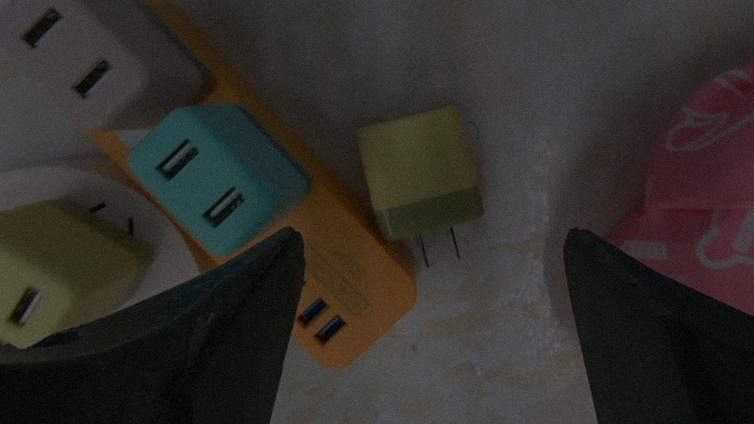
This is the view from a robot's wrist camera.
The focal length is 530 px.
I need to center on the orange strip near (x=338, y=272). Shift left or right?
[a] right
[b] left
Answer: [b]
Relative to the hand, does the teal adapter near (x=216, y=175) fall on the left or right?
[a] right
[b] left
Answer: [b]
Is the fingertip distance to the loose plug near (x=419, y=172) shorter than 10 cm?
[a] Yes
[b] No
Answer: [a]
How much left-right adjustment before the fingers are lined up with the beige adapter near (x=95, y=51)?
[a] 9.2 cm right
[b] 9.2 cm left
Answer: [b]
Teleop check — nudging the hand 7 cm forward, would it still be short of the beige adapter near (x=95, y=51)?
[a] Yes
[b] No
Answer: [b]
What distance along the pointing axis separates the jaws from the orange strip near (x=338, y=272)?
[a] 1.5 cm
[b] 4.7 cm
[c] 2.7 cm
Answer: [a]
